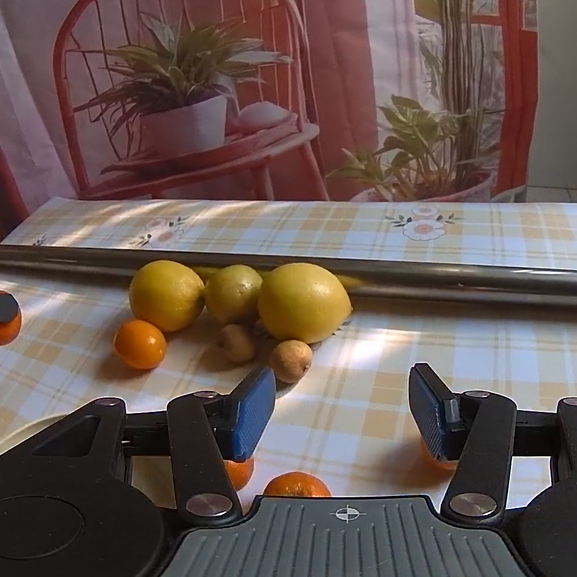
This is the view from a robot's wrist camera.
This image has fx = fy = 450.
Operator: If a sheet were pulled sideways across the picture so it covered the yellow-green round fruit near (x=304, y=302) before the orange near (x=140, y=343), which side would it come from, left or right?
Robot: right
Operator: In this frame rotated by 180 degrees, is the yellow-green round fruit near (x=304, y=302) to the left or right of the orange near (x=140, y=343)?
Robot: left
